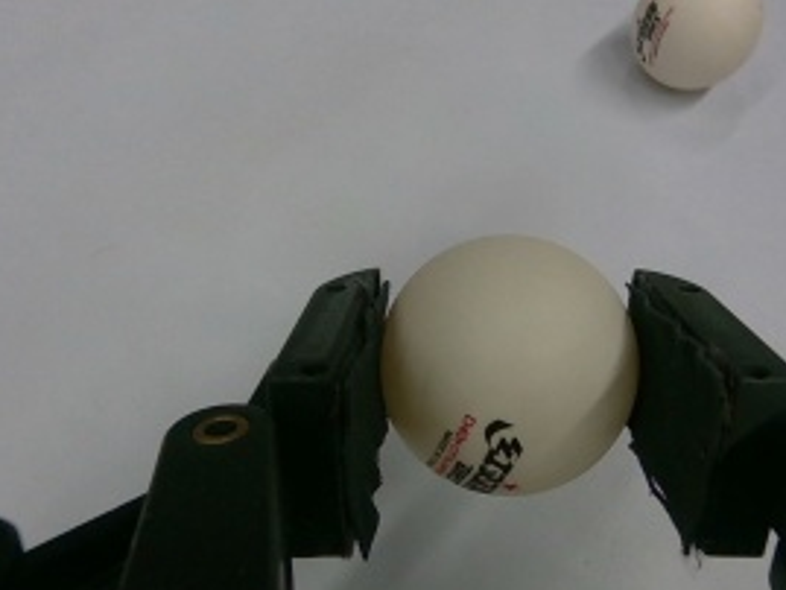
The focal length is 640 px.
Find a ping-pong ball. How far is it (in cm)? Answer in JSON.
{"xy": [699, 7], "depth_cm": 18.9}
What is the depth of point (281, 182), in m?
0.199
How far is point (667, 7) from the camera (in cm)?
19.3
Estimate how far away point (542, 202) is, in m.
0.197
